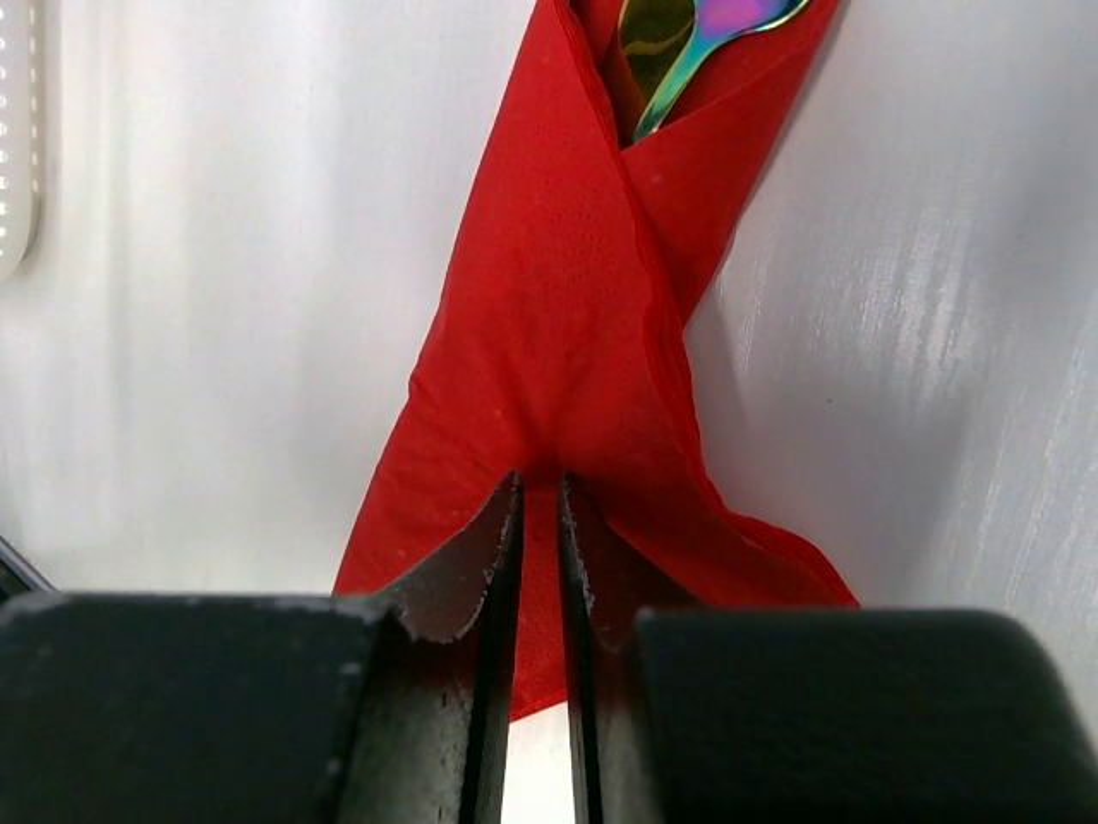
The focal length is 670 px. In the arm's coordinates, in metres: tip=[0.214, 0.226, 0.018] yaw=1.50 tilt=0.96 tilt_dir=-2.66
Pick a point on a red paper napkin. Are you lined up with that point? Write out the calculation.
Red paper napkin: at (555, 369)
Going straight down, the gripper lands at: (538, 492)
Gap right in the picture ≈ 0.007 m
Gap up in the picture ≈ 0.028 m
Picture right, in the arm's axes = (cos(yaw), sin(yaw)) = (cos(1.50), sin(1.50)) = (0.071, 0.997)
Picture up, in the arm's axes = (-sin(yaw), cos(yaw)) = (-0.997, 0.071)
Move = gap right × picture right + gap up × picture up = 0.007 × (0.071, 0.997) + 0.028 × (-0.997, 0.071) = (-0.027, 0.009) m
Goal = tip + move = (0.214, 0.226) + (-0.027, 0.009) = (0.187, 0.235) m
Distance to move = √((-0.027)² + 0.009²) = 0.028 m
Lined up (within 0.02 m)? 0.028 ≥ 0.02, so no
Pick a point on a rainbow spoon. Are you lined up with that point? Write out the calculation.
Rainbow spoon: at (664, 35)
Going straight down, the gripper lands at: (538, 492)
Gap right in the picture ≈ 0.031 m
Gap up in the picture ≈ 0.088 m
Picture right, in the arm's axes = (cos(yaw), sin(yaw)) = (cos(1.50), sin(1.50)) = (0.071, 0.997)
Picture up, in the arm's axes = (-sin(yaw), cos(yaw)) = (-0.997, 0.071)
Move = gap right × picture right + gap up × picture up = 0.031 × (0.071, 0.997) + 0.088 × (-0.997, 0.071) = (-0.086, 0.037) m
Goal = tip + move = (0.214, 0.226) + (-0.086, 0.037) = (0.128, 0.263) m
Distance to move = √((-0.086)² + 0.037²) = 0.094 m
Lined up (within 0.02 m)? 0.094 ≥ 0.02, so no
